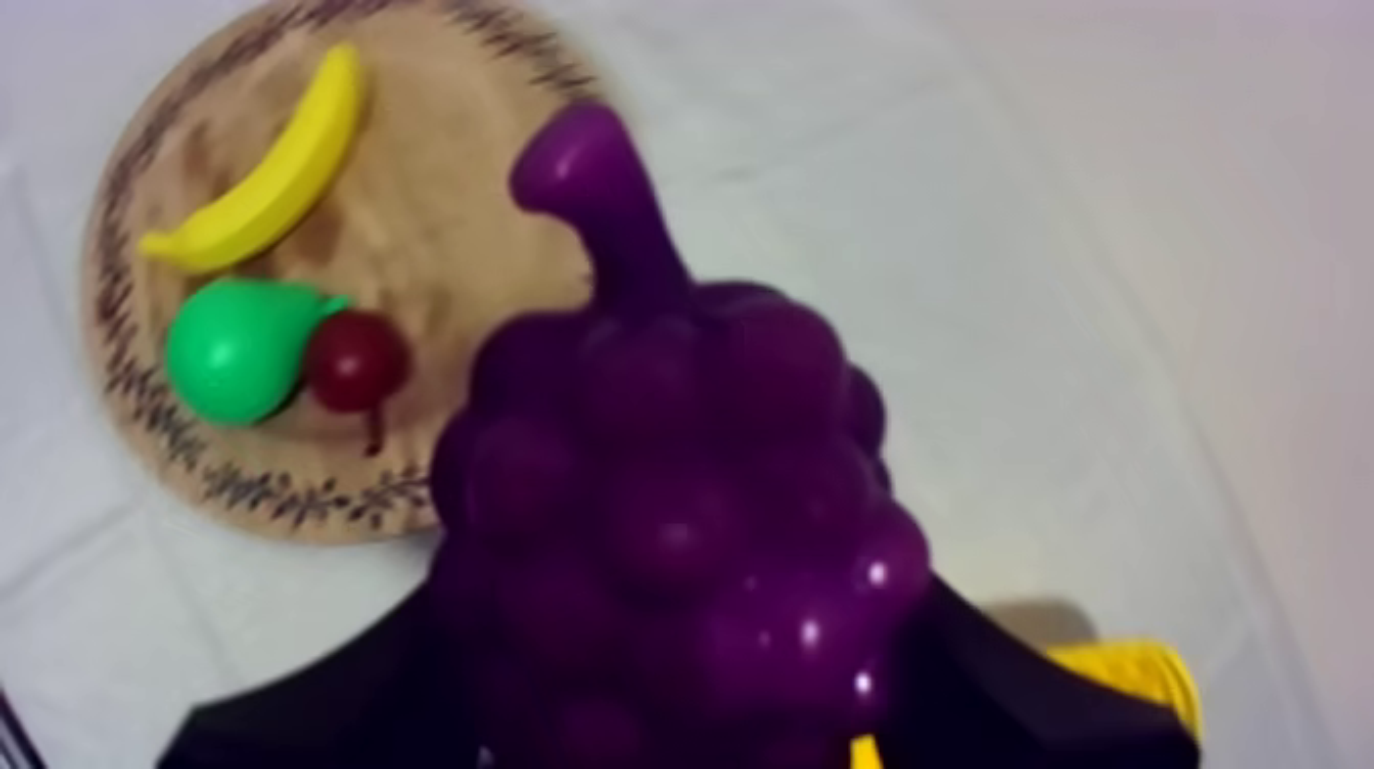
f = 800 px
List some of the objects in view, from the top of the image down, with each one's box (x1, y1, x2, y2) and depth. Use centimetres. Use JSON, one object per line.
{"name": "round wooden plate", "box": [82, 0, 595, 544], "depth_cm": 36.7}
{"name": "yellow plastic object", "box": [139, 43, 366, 274], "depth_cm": 32.8}
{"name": "green toy pear", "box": [166, 278, 348, 425], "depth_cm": 29.0}
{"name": "dark red toy cherry", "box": [305, 309, 411, 456], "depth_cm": 31.2}

